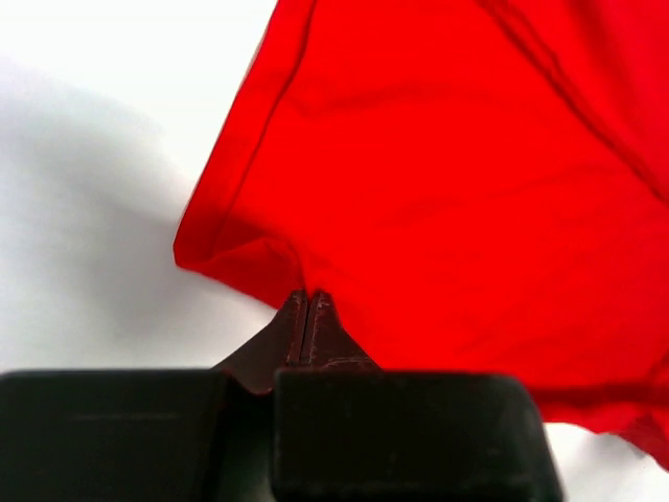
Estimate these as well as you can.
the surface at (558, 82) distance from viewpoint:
227 mm
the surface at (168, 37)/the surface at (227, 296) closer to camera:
The surface at (168, 37)
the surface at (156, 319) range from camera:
205 mm
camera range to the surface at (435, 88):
207 mm
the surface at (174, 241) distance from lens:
193 mm
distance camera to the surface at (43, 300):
183 mm
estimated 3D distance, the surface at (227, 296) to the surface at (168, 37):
121 mm
